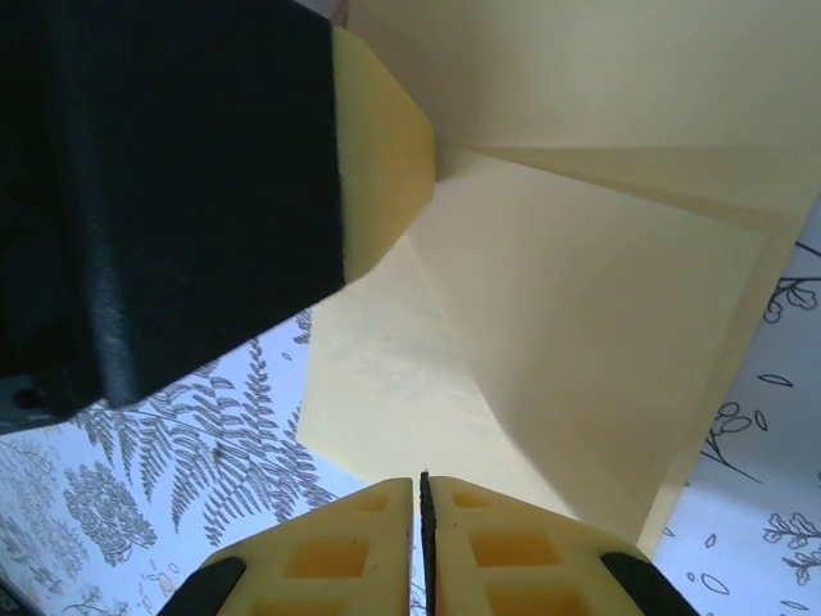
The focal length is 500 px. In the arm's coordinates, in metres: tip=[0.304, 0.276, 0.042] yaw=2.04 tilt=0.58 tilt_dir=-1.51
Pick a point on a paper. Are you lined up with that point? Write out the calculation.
Paper: pixel (577, 321)
Going straight down, the gripper lands at: (484, 433)
Gap right in the picture ~ 0.020 m
Gap up in the picture ~ 0.030 m
Picture right, in the arm's axes = (cos(yaw), sin(yaw)) = (cos(2.04), sin(2.04)) = (-0.452, 0.892)
Picture up, in the arm's axes = (-sin(yaw), cos(yaw)) = (-0.892, -0.452)
Move = gap right * picture right + gap up * picture up = 0.020 * (-0.452, 0.892) + 0.030 * (-0.892, -0.452) = (-0.036, 0.004) m
Target = tip + move = (0.304, 0.276) + (-0.036, 0.004) = (0.268, 0.280) m
Length of the move = sqrt((-0.036)**2 + 0.004**2) = 0.036 m
Lined up (within 0.02 m)? 0.036 >= 0.02, so no
